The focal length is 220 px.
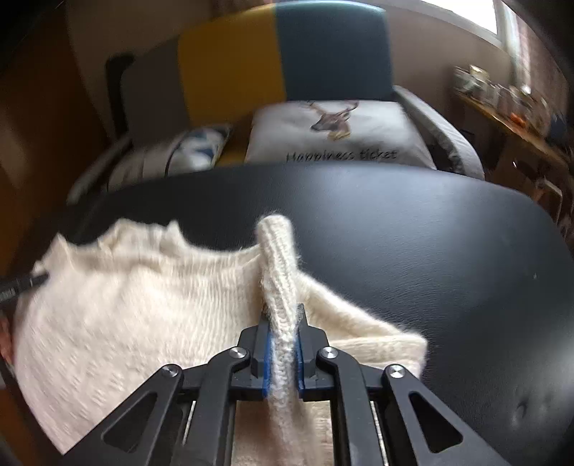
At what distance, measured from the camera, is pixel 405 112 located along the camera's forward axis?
49.4 cm

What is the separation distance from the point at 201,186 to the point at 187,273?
5.92 inches

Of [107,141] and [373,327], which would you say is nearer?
[373,327]

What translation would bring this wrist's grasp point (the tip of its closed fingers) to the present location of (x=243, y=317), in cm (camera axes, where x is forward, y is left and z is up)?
(1.7, 2.8, -1.0)

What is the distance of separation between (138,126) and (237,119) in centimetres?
49.3

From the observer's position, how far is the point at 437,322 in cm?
13.2

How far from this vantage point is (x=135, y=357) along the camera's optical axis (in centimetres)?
12.8

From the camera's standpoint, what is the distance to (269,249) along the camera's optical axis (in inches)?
5.07

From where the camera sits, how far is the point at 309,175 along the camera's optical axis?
25.5 centimetres

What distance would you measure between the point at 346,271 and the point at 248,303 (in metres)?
0.082

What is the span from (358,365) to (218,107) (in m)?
0.861

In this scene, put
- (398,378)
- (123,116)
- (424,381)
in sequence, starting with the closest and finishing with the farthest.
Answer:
(398,378)
(424,381)
(123,116)

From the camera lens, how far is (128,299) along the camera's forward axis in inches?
6.20

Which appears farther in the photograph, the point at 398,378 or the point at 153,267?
the point at 153,267

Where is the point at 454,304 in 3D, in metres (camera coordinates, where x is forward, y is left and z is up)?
(0.136, -0.140, -0.044)

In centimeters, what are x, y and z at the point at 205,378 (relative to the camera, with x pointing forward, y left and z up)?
(6.3, 2.6, -4.4)

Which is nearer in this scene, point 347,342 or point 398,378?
point 398,378

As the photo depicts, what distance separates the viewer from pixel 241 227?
0.722ft

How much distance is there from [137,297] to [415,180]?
0.325 m

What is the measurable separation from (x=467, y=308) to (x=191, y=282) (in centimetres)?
23.4

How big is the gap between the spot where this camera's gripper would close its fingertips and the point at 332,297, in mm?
35

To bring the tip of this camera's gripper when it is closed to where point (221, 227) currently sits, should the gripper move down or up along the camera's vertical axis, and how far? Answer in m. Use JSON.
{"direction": "up", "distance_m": 0.060}

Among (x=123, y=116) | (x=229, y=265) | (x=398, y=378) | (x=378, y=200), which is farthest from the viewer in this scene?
(x=123, y=116)

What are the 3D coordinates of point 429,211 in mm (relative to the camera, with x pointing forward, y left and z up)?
(197, -158, 41)

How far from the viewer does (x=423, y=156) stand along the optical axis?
1.467ft

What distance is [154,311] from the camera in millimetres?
153

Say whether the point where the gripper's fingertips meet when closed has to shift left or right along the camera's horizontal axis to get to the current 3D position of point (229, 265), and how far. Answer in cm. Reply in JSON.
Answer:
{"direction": "left", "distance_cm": 4.5}
